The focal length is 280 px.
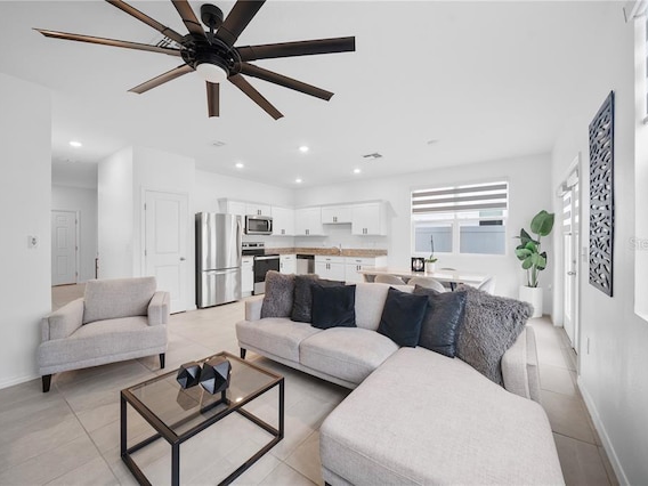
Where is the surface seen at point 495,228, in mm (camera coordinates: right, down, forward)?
(3077, -254, 4835)

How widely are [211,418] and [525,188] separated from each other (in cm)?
530

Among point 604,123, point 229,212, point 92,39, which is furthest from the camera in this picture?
point 229,212

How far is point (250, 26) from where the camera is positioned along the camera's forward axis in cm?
184

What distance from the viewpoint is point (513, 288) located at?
15.1ft

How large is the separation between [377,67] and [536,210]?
12.7 ft

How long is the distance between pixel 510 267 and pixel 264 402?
14.8 feet

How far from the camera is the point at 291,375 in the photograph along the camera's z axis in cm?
251

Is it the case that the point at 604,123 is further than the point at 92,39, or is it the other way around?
the point at 604,123

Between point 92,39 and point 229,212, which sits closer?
point 92,39

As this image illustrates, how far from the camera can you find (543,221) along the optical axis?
157 inches

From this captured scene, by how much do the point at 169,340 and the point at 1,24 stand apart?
10.1 feet

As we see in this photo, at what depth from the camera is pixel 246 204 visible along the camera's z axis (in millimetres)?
5992

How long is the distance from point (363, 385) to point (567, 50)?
8.94 feet

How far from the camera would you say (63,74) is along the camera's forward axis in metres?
2.42

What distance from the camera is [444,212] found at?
537 cm

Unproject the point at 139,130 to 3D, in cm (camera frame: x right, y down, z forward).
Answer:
(-236, -145, 363)

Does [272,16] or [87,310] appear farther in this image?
[87,310]

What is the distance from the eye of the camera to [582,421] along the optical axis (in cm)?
184

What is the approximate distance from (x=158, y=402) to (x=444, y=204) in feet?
17.4

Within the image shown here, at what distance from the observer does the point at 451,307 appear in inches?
79.2

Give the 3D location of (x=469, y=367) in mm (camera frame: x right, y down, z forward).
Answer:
(932, 798, 1733)

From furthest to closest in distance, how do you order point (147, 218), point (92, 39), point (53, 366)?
point (147, 218) → point (53, 366) → point (92, 39)
